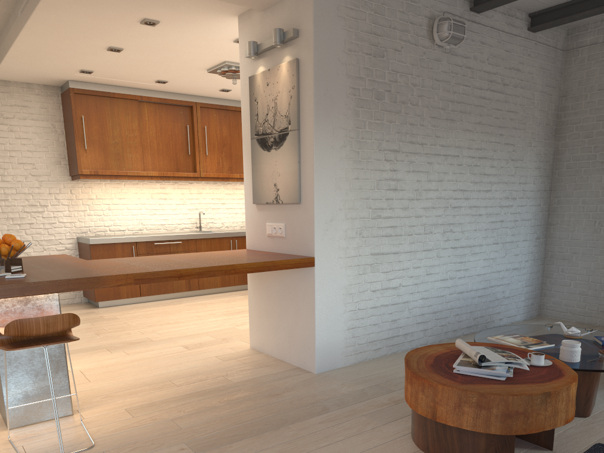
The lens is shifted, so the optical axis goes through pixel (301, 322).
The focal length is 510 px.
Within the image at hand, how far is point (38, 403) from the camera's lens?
3.17 metres

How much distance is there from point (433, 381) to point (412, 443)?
503mm

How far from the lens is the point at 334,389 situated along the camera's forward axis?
12.2 feet

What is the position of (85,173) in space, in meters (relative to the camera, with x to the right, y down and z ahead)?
(-2.73, -1.89, 6.51)

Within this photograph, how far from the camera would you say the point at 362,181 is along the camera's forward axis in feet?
13.1

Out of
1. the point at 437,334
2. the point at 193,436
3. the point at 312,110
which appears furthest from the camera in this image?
the point at 437,334

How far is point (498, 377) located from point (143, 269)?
85.7 inches

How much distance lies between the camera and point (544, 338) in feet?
11.3

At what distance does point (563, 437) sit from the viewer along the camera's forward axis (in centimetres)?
291

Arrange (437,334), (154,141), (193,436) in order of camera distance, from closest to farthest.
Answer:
1. (193,436)
2. (437,334)
3. (154,141)

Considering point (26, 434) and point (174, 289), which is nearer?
point (26, 434)

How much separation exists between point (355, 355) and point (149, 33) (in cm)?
340

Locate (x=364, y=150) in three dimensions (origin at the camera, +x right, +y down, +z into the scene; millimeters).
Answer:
(479, -1321, 3957)

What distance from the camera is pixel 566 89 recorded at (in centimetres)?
540

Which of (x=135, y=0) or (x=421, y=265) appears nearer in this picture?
(x=135, y=0)

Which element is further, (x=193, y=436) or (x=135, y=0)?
(x=135, y=0)

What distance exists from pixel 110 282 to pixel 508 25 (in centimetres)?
429

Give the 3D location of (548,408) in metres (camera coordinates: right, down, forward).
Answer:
(1.15, 0.40, 2.40)

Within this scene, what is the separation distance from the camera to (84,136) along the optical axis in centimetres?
642

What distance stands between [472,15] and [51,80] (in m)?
4.87

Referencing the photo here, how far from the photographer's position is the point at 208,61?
5500mm

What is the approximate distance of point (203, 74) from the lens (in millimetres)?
6065

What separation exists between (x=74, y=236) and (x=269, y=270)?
4.48m
